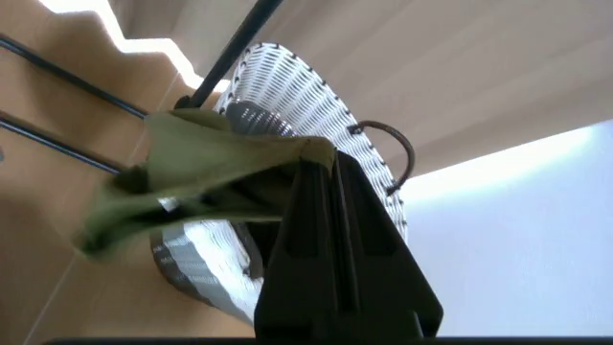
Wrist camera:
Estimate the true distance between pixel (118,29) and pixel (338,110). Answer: roughly 23.8 inches
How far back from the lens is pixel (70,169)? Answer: roughly 25.0 inches
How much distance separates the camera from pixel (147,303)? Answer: roughly 26.0 inches
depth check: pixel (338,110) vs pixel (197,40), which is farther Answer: pixel (197,40)
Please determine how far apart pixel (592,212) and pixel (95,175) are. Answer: roughly 41.6 inches
